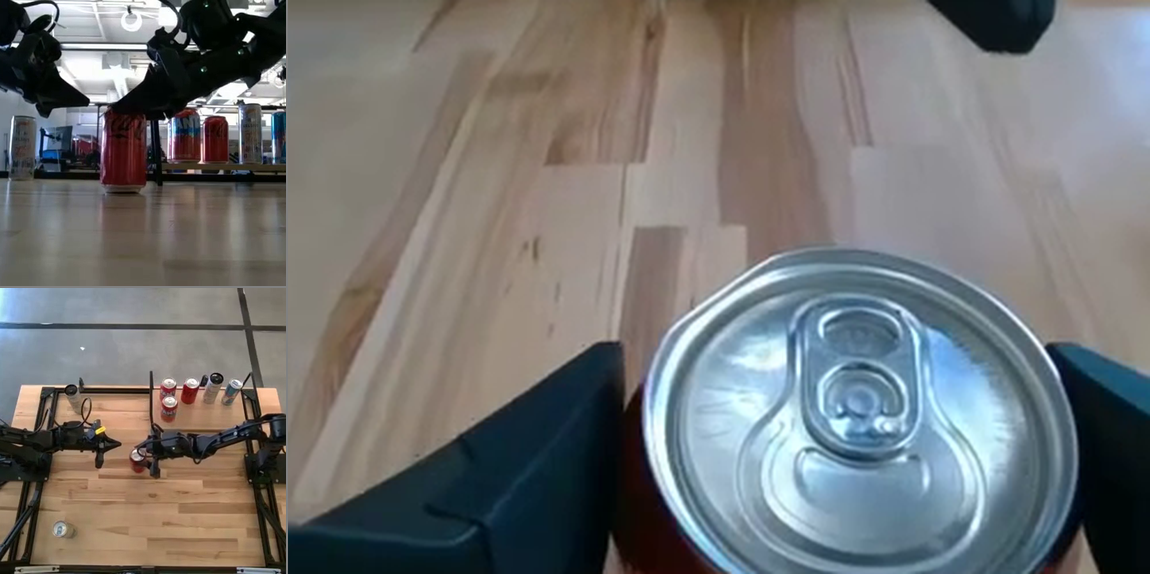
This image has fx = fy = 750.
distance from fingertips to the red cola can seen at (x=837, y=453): 22 millimetres
